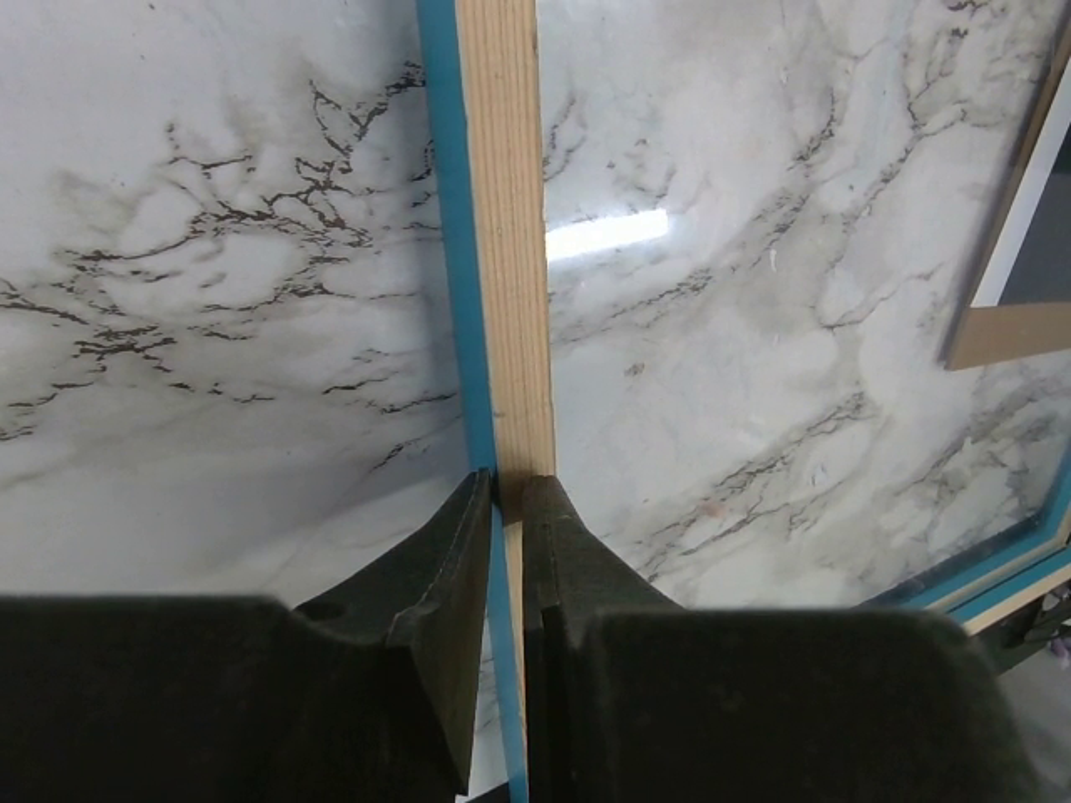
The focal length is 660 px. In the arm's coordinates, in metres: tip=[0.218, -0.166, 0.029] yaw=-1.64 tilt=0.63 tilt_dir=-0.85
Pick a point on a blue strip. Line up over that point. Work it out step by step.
Blue strip: pixel (452, 208)
Where the gripper would land: (484, 461)
Offset right in the picture ≈ -0.007 m
Offset up in the picture ≈ 0.062 m
Picture right, in the arm's axes = (cos(yaw), sin(yaw)) = (cos(-1.64), sin(-1.64)) = (-0.069, -0.998)
Picture up, in the arm's axes = (-sin(yaw), cos(yaw)) = (0.998, -0.069)
Move = offset right × picture right + offset up × picture up = -0.007 × (-0.069, -0.998) + 0.062 × (0.998, -0.069) = (0.062, 0.003) m
New position = tip + move = (0.218, -0.166) + (0.062, 0.003) = (0.280, -0.163) m
Distance to move = √(0.062² + 0.003²) = 0.062 m
Lined up before the move (within 0.02 m)? 0.062 ≥ 0.02, so no
